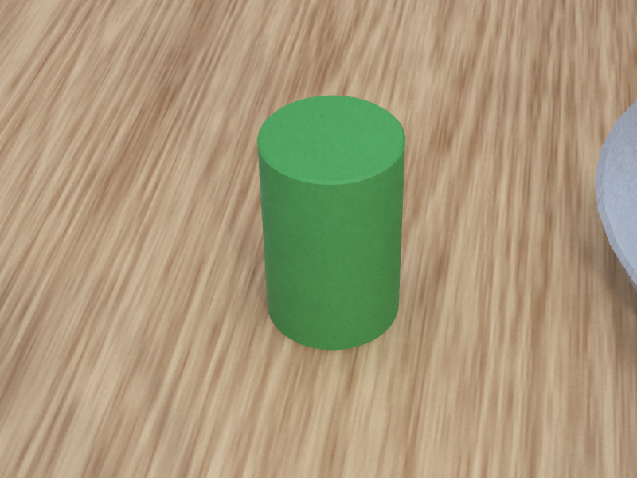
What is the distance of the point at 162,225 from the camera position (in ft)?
1.809

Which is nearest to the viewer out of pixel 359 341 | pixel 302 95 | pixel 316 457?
pixel 316 457

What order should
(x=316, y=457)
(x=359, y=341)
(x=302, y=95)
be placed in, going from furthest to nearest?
(x=302, y=95) > (x=359, y=341) > (x=316, y=457)

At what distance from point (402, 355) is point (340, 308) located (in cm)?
3.5

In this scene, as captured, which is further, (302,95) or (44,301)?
(302,95)

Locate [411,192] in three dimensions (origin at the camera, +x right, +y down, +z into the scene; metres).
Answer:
(0.043, -0.022, 0.566)

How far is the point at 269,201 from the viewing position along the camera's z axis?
455mm

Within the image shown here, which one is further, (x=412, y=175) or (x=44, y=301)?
(x=412, y=175)

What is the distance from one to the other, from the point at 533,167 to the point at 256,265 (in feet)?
0.479

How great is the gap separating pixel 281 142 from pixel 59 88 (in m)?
0.225

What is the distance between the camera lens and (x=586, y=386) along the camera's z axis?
47.4 centimetres

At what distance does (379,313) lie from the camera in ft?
1.595

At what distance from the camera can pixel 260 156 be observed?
448mm

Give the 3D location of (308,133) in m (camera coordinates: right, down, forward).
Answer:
(-0.004, -0.040, 0.455)

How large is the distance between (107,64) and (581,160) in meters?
0.256

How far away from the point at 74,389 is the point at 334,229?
12.4 centimetres

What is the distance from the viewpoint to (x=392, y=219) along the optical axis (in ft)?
1.508

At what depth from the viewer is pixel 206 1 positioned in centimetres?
70.0

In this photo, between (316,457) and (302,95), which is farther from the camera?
(302,95)

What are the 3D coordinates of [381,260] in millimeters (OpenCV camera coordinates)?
(24, 8, 467)

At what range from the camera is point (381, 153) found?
0.445 m

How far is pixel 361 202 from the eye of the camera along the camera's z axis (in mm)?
441

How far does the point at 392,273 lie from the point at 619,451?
0.109m
